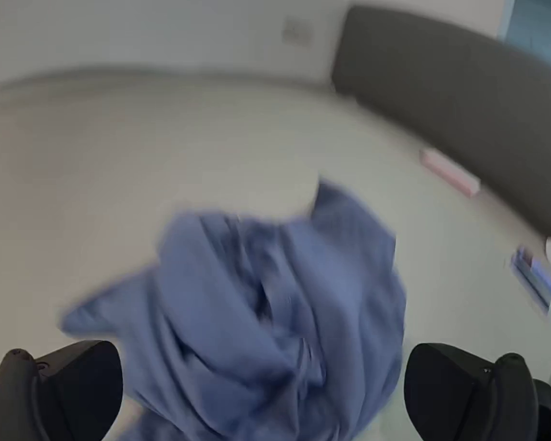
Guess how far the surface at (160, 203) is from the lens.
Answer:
35.6 centimeters
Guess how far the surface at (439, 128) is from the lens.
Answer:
90.7 centimeters
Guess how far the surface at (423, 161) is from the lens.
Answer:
79.4 centimeters
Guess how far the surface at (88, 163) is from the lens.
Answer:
38.7 centimeters
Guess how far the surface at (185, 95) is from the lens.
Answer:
74.3 centimeters
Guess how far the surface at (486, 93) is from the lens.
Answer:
69.9 centimeters
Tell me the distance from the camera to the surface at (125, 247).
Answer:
28.6 centimeters
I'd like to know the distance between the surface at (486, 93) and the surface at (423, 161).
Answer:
36.8 centimeters
